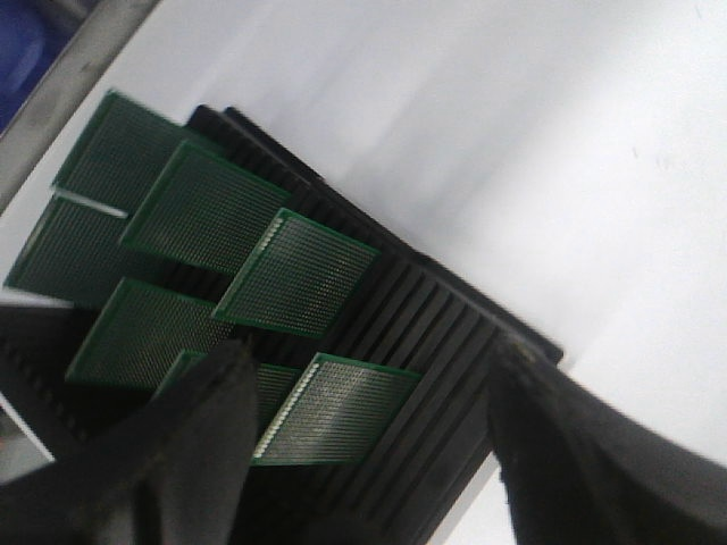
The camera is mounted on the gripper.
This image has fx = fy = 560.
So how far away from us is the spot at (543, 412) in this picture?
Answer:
Approximately 8.4cm.
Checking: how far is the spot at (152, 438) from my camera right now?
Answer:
Approximately 7.5cm.
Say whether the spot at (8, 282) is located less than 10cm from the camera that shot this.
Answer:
No.
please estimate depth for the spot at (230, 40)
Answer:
Approximately 37.9cm.
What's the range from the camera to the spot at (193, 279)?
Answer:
Approximately 33.3cm.
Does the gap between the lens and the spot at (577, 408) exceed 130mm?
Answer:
No.
